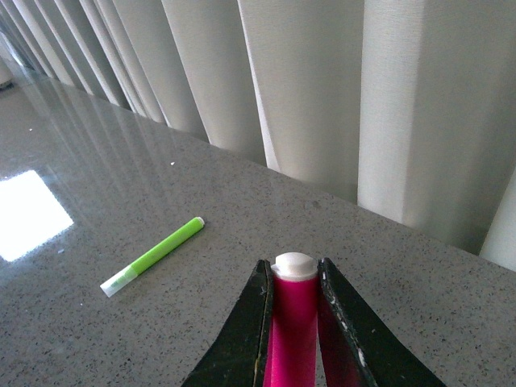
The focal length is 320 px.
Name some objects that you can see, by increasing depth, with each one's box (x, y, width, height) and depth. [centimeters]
white curtain: [0, 0, 516, 269], 26.3 cm
green marker: [100, 217, 105, 81], 39.8 cm

